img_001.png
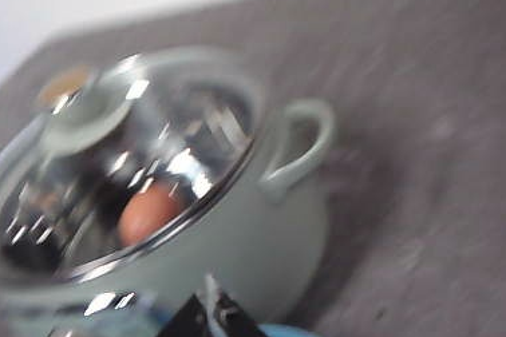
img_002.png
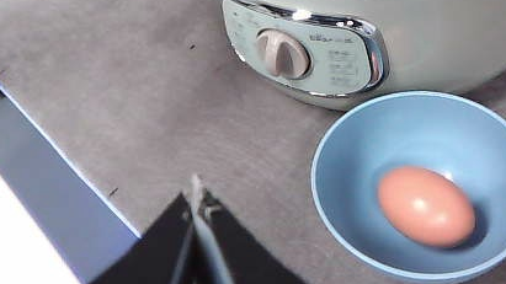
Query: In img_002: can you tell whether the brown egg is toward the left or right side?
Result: right
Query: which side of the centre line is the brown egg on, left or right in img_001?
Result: left
